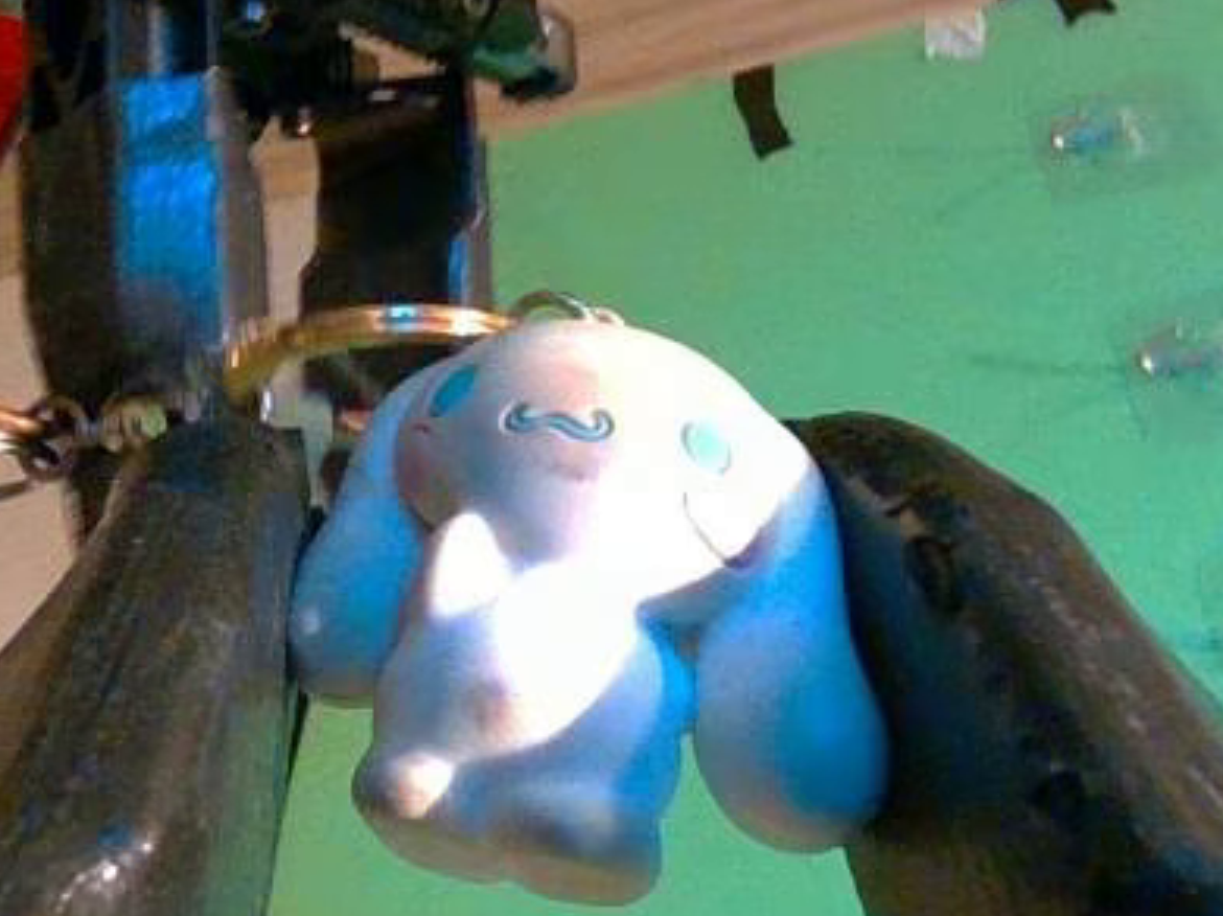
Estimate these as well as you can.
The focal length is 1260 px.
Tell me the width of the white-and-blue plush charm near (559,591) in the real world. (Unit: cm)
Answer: roughly 4 cm
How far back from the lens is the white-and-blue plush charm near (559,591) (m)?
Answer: Close to 0.08 m.
